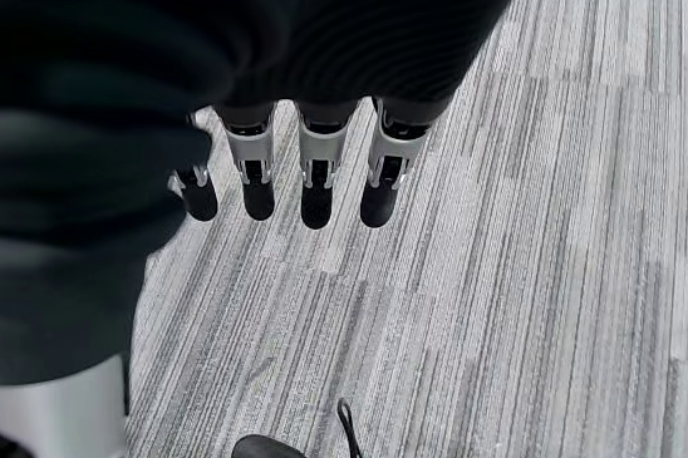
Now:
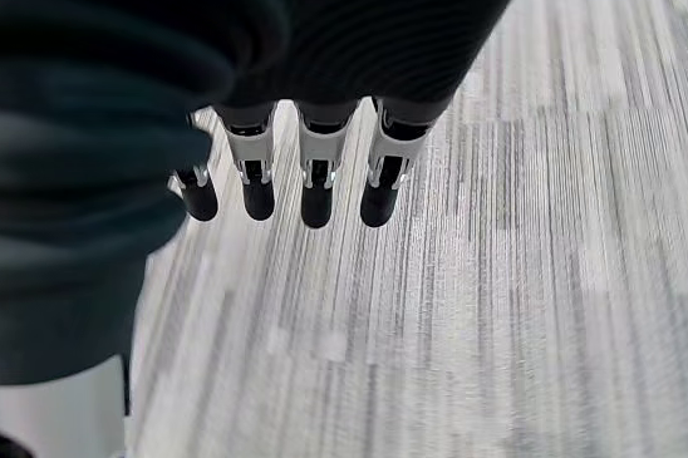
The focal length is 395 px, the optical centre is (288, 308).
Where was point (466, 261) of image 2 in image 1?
[470, 201]
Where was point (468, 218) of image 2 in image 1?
[481, 162]
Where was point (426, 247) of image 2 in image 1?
[435, 182]
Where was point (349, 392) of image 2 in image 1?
[337, 301]
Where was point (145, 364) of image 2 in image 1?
hidden
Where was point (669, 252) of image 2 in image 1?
[648, 224]
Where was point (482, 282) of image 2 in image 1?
[481, 223]
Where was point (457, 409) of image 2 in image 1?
[433, 330]
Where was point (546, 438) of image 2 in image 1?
[506, 363]
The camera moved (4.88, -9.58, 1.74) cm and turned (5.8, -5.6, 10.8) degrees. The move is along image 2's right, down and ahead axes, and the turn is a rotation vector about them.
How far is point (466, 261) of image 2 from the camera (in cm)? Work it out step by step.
In image 1: (470, 201)
Lens distortion: small
Corrected for the turn = (470, 201) rotated by (-5.8, 5.6, -10.8) degrees = (493, 202)
Shift in y = 202 - 261 = -59 px
Pixels from centre = 202 - 308 = -106 px
Depth = (focal length × move down - pixels from centre × move ahead) / shift = (395 × (-9.58) - (-106) × 1.74) / (-59) = (-3784.1 - (-184.44)) / (-59) = -3599.66 / (-59) = 61.0 cm
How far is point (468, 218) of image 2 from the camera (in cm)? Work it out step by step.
In image 1: (481, 162)
Lens distortion: small
Corrected for the turn = (481, 162) rotated by (-5.8, 5.6, -10.8) degrees = (495, 163)
Shift in y = 163 - 218 = -55 px
Pixels from centre = 163 - 308 = -145 px
Depth = (focal length × move down - pixels from centre × move ahead) / shift = (395 × (-9.58) - (-145) × 1.74) / (-55) = (-3784.1 - (-252.3)) / (-55) = -3531.8 / (-55) = 64.2 cm
